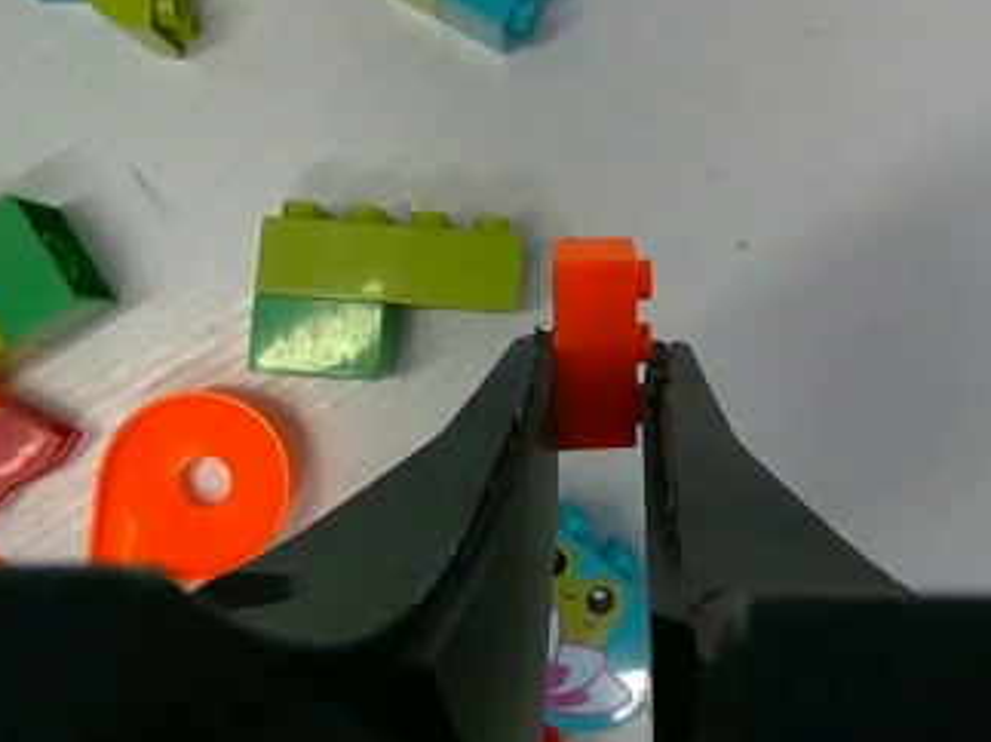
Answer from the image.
Q: If the photo were mistakenly rotated 180 degrees and then flipped top-to-bottom, which side of centre would the small green brick at (299, 335) be on, left or right?
A: Right.
Q: Would lifting the small green brick at (299, 335) straight up in the picture leave it on the right side of the image?
A: No.
